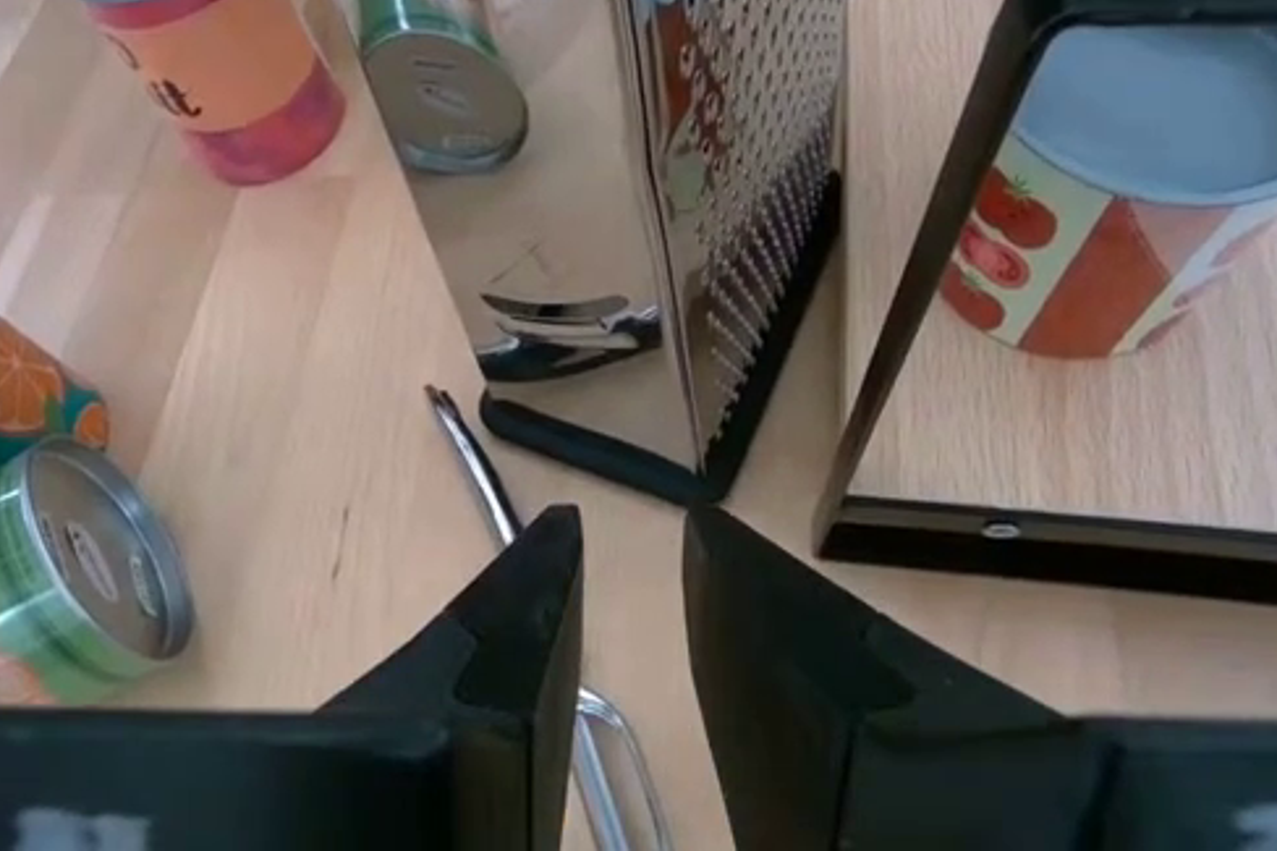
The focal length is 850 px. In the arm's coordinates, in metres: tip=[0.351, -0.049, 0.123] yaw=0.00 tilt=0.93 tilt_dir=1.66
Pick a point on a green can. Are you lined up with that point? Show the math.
Green can: at (9, 600)
Where the gripper would land if it went straight down: (648, 732)
Error right in the picture ~ -0.142 m
Error up in the picture ~ 0.020 m
Picture right, in the arm's axes = (cos(yaw), sin(yaw)) = (cos(0.00), sin(0.00)) = (1.000, 0.000)
Picture up, in the arm's axes = (-sin(yaw), cos(yaw)) = (0.000, 1.000)
Move = error right * picture right + error up * picture up = -0.142 * (1.000, 0.000) + 0.020 * (0.000, 1.000) = (-0.142, 0.020) m
New position = tip + move = (0.351, -0.049) + (-0.142, 0.020) = (0.209, -0.029) m
Length of the move = sqrt((-0.142)**2 + 0.020**2) = 0.143 m
Lined up (within 0.02 m)? 0.143 >= 0.02, so no
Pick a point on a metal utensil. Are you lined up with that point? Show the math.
Metal utensil: at (503, 514)
Where the gripper would land if it went straight down: (648, 732)
Error right in the picture ~ -0.036 m
Error up in the picture ~ 0.054 m
Picture right, in the arm's axes = (cos(yaw), sin(yaw)) = (cos(0.00), sin(0.00)) = (1.000, 0.000)
Picture up, in the arm's axes = (-sin(yaw), cos(yaw)) = (0.000, 1.000)
Move = error right * picture right + error up * picture up = -0.036 * (1.000, 0.000) + 0.054 * (0.000, 1.000) = (-0.036, 0.054) m
New position = tip + move = (0.351, -0.049) + (-0.036, 0.054) = (0.315, 0.005) m
Length of the move = sqrt((-0.036)**2 + 0.054**2) = 0.065 m
Lined up (within 0.02 m)? 0.065 >= 0.02, so no
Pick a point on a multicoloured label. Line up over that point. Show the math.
Multicoloured label: at (1084, 265)
Where the gripper would land if it went straight down: (648, 732)
Error right in the picture ~ 0.093 m
Error up in the picture ~ 0.069 m
Picture right, in the arm's axes = (cos(yaw), sin(yaw)) = (cos(0.00), sin(0.00)) = (1.000, 0.000)
Picture up, in the arm's axes = (-sin(yaw), cos(yaw)) = (0.000, 1.000)
Move = error right * picture right + error up * picture up = 0.093 * (1.000, 0.000) + 0.069 * (0.000, 1.000) = (0.093, 0.069) m
New position = tip + move = (0.351, -0.049) + (0.093, 0.069) = (0.444, 0.020) m
Length of the move = sqrt(0.093**2 + 0.069**2) = 0.116 m
Lined up already (within 0.02 m)? 0.116 >= 0.02, so no
